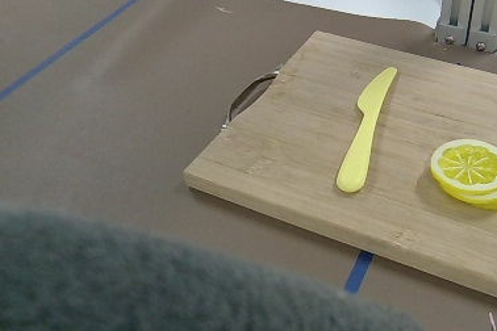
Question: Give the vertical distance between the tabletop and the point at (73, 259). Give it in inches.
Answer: It's 10.2 in up.

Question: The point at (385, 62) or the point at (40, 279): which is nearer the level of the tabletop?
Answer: It's the point at (385, 62).

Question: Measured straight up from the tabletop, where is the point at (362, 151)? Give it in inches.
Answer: It's 0.9 in up.

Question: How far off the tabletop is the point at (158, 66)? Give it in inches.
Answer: Its height is 0.0 in.

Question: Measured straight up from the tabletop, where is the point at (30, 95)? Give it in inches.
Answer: Its height is 0.0 in.

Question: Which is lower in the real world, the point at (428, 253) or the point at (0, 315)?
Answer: It's the point at (428, 253).

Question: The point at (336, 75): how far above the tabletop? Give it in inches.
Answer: It's 0.6 in up.

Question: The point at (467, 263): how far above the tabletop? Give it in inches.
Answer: Its height is 0.6 in.

